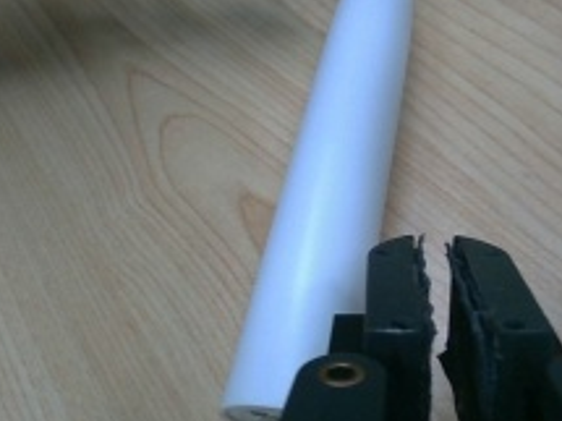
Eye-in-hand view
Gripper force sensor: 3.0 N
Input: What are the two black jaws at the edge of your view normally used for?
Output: They are used for gripping and holding things.
Input: How far does the spot at (338,197) sit from the spot at (249,377), in m? Just the number.
Output: 0.044
Input: If you stretched a string from the spot at (529,152) straight to the spot at (43,173), how long would it be, in m? Just the number.
Output: 0.140
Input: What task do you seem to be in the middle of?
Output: Reaching for a white cylinder
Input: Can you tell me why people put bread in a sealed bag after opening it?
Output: A sealed bag keeps the bread from drying out and going stale quickly.
Input: Taking depth into account, what's the distance between the spot at (226,124) and the spot at (61,134), in m? Just the number.
Output: 0.052
Input: Tell me which of the spot at (338,197) and the spot at (380,71) sits nearer to the lens.
Output: spot at (338,197)
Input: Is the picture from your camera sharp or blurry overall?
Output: Blurry
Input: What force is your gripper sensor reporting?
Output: 3.0 N
